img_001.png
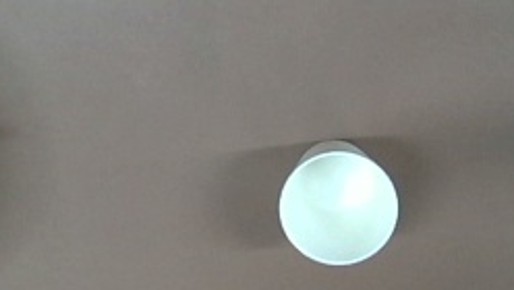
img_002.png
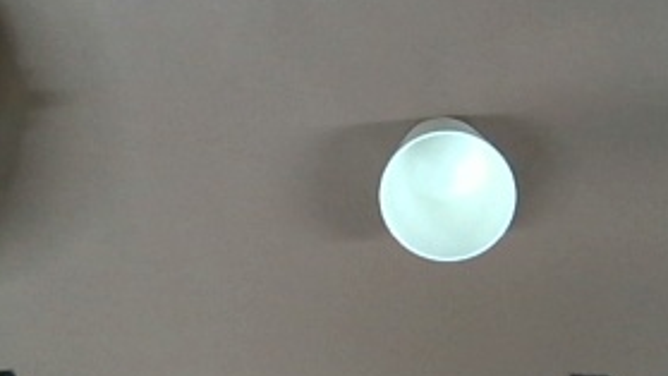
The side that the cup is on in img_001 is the right.
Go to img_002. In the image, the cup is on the right.
